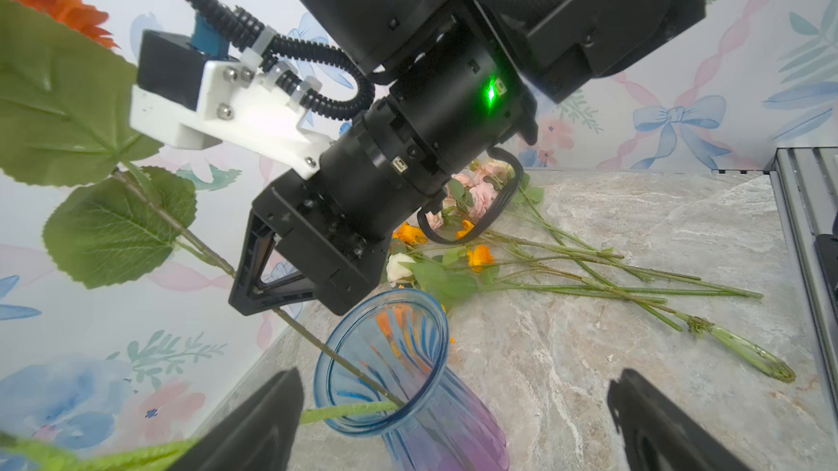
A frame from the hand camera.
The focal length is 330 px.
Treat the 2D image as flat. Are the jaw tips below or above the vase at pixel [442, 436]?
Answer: above
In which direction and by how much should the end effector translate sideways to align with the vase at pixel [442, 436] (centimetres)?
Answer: left by 0.9
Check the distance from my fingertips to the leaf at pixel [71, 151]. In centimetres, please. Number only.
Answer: 21.1
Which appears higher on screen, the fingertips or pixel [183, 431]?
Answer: the fingertips
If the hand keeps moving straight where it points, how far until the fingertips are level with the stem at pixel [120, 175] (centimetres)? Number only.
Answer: 10.5
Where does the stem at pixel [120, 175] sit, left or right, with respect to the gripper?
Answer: left
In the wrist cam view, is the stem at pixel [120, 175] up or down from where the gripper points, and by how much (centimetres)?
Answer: up by 2.0
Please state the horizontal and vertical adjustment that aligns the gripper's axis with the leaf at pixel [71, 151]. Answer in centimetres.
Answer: left by 18.6; up by 3.7
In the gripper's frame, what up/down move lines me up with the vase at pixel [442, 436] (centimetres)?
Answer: down by 18.0
